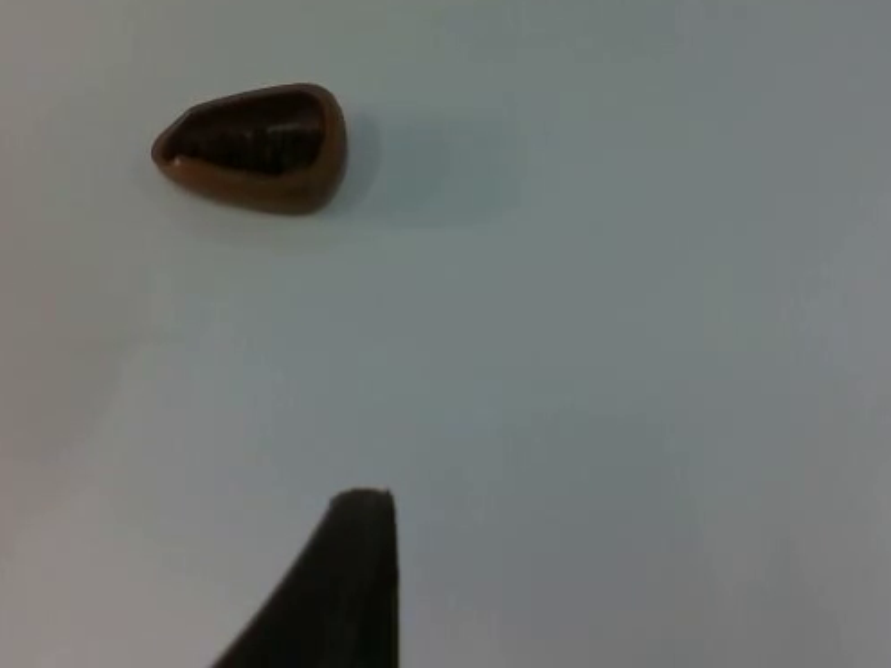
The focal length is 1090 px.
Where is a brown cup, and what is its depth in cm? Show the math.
Position in the image: (261, 150)
Opposite edges: (152, 148), (346, 148)
Span in the image = 346 − 152 = 194 px
Physical span ≈ 9.4 cm
Depth = focal length × physical span ÷ span in the image = 1090 × 9.4 ÷ 194 = 52.8 cm
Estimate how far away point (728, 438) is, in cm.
43.7
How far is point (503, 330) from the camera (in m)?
0.48
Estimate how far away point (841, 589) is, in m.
0.40
